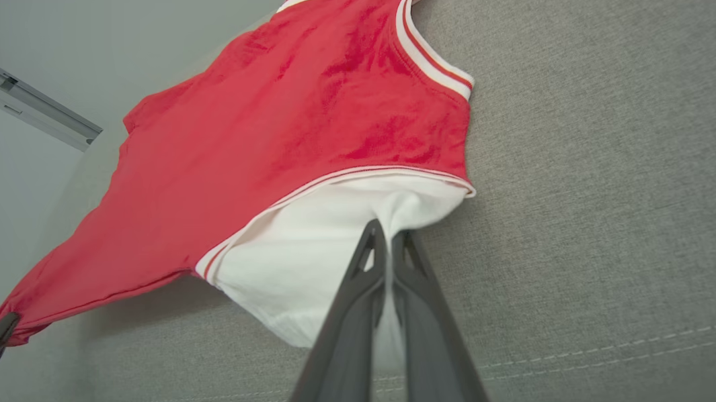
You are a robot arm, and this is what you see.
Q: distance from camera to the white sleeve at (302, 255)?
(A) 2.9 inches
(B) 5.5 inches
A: B
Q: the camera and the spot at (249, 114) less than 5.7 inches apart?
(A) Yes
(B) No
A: B
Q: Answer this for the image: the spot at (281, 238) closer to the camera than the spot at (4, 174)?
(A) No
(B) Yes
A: B
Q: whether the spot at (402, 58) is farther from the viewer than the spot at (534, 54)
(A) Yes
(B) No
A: A
